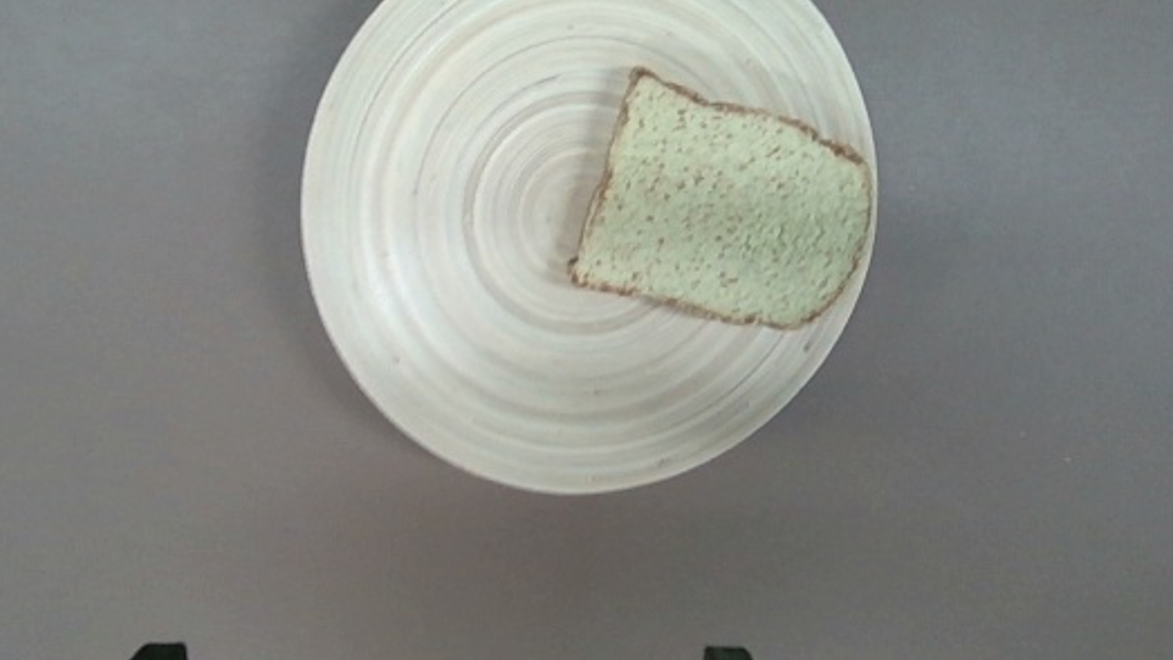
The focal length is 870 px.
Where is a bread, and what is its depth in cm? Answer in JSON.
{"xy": [730, 214], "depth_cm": 45.6}
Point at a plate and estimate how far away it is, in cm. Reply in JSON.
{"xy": [465, 113], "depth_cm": 45.4}
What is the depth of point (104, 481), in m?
0.503
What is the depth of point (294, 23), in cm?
45.0
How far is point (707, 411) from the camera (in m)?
0.495
